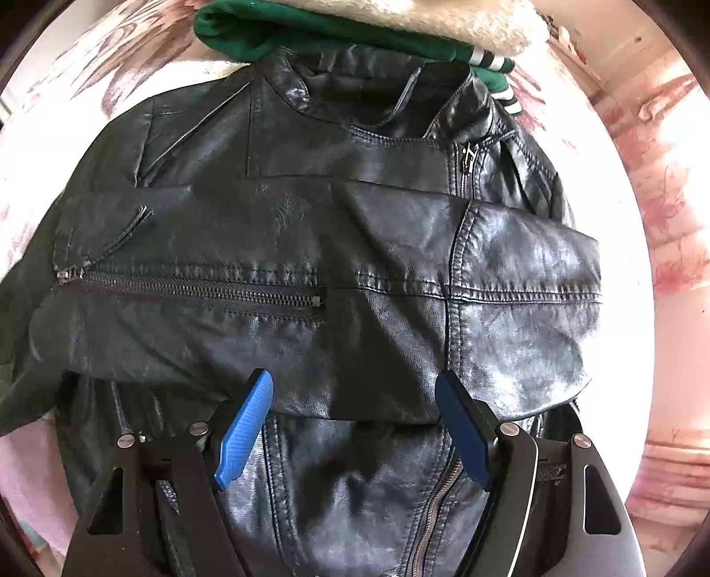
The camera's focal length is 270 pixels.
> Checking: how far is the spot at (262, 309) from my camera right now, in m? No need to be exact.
Estimated at 0.13 m.
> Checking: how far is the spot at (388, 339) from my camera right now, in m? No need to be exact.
Estimated at 0.13 m.
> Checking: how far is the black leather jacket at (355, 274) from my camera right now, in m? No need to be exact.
Estimated at 0.13 m.
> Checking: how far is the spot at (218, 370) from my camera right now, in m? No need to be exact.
Estimated at 0.13 m.
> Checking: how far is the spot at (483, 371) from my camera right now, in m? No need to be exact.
Estimated at 0.13 m.
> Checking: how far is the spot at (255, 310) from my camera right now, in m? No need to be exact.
Estimated at 0.13 m.
